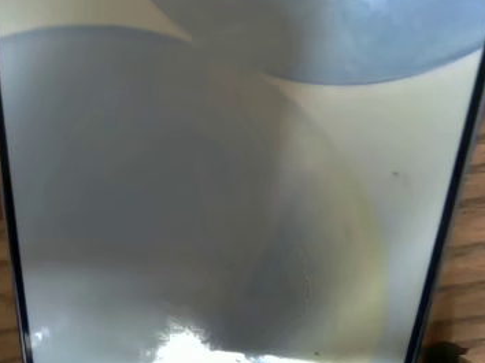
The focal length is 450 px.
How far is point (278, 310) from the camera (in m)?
0.080
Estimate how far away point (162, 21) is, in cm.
6.2
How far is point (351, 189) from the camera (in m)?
0.071
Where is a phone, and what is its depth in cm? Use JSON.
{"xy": [239, 113], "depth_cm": 6.7}
